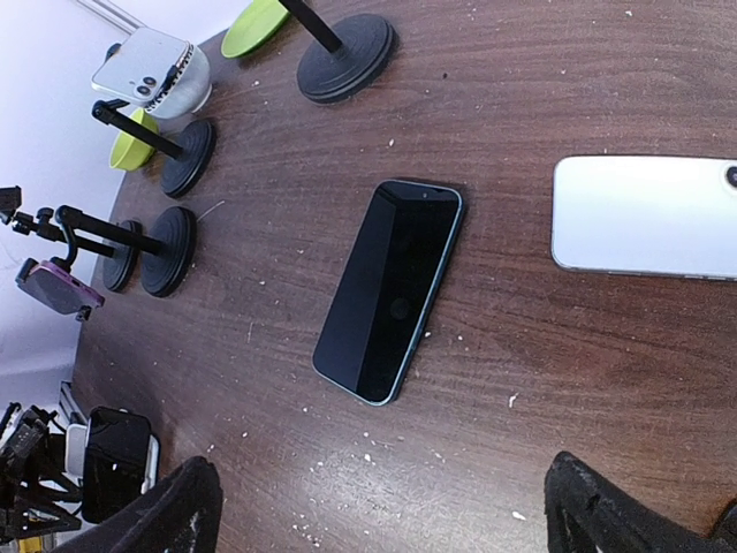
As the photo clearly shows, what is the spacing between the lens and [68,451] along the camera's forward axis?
297 millimetres

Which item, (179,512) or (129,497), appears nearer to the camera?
(179,512)

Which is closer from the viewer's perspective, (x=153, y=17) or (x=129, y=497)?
(x=129, y=497)

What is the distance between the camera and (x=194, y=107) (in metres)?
0.494

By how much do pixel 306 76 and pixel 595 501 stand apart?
0.394 meters

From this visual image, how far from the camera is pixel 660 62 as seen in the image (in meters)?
0.193

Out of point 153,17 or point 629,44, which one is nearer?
point 629,44

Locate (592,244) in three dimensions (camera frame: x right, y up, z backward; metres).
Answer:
(0.121, 0.016, -0.193)

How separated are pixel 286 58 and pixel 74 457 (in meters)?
0.519

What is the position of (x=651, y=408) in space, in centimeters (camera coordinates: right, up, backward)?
(14.5, -7.1, -16.1)

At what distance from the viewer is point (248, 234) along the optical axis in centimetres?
35.7

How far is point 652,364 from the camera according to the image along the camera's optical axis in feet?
0.546

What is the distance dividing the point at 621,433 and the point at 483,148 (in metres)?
0.199

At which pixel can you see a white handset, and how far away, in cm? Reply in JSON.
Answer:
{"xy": [645, 216], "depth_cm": 18.0}

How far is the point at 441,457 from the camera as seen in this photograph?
0.701 ft

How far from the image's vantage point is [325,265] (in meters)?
0.297

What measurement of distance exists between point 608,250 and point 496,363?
0.090 metres

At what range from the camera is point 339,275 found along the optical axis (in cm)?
28.7

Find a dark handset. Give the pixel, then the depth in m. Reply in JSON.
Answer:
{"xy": [389, 288], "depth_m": 0.253}
